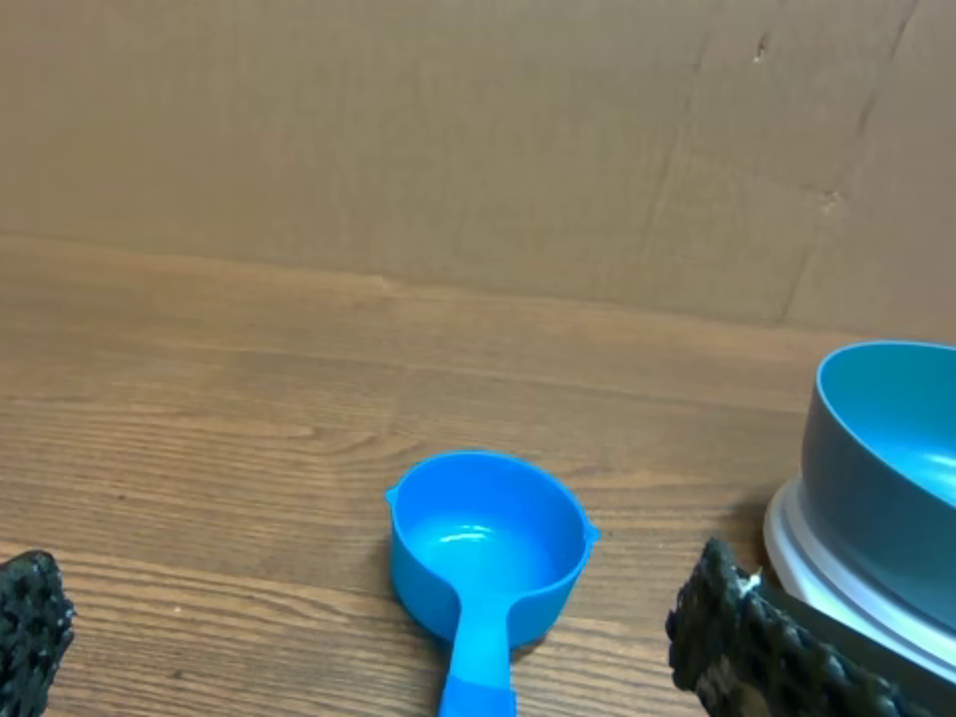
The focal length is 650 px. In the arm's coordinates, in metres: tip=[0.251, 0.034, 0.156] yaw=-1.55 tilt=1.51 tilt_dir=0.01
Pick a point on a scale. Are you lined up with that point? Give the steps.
Scale: at (817, 578)
Going straight down, the gripper lands: below the image
Offset right in the image ~ 0.214 m
Offset up in the image ~ 0.140 m
Image right, in the arm's axes = (cos(yaw), sin(yaw)) = (cos(-1.55), sin(-1.55)) = (0.021, -1.000)
Image up, in the arm's axes = (-sin(yaw), cos(yaw)) = (1.000, 0.021)
Move = offset right * image right + offset up * image up = 0.214 * (0.021, -1.000) + 0.140 * (1.000, 0.021) = (0.144, -0.211) m
New position = tip + move = (0.251, 0.034) + (0.144, -0.211) = (0.395, -0.177) m
Distance to move = sqrt(0.144**2 + (-0.211)**2) = 0.255 m
Lined up (within 0.02 m)? 0.255 >= 0.02, so no
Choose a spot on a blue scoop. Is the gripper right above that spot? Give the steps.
Blue scoop: at (494, 536)
Going straight down, the gripper lands: below the image
Offset right in the image ~ 0.071 m
Offset up in the image ~ 0.171 m
Image right, in the arm's axes = (cos(yaw), sin(yaw)) = (cos(-1.55), sin(-1.55)) = (0.021, -1.000)
Image up, in the arm's axes = (-sin(yaw), cos(yaw)) = (1.000, 0.021)
Move = offset right * image right + offset up * image up = 0.071 * (0.021, -1.000) + 0.171 * (1.000, 0.021) = (0.172, -0.067) m
New position = tip + move = (0.251, 0.034) + (0.172, -0.067) = (0.423, -0.033) m
Distance to move = sqrt(0.172**2 + (-0.067)**2) = 0.185 m
Lined up (within 0.02 m)? 0.185 >= 0.02, so no
